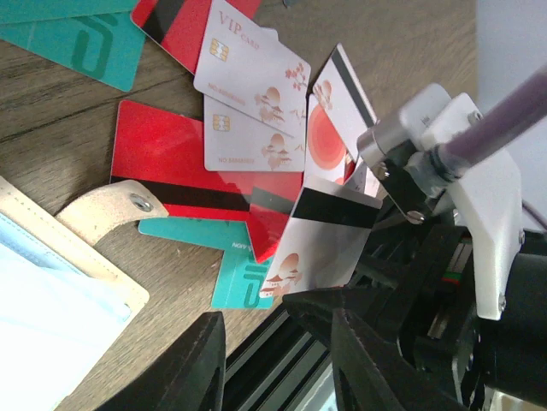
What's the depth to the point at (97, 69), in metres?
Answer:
Approximately 0.151 metres.
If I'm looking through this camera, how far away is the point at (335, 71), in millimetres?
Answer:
The point at (335, 71) sits about 264 millimetres away.
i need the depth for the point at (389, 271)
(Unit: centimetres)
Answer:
I'd say 20.4 centimetres.
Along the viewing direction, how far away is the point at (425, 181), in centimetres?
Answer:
The camera is 10.6 centimetres from the point at (425, 181).
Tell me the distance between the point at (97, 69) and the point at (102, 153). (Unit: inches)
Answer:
~1.5 inches
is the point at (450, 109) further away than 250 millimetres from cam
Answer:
No
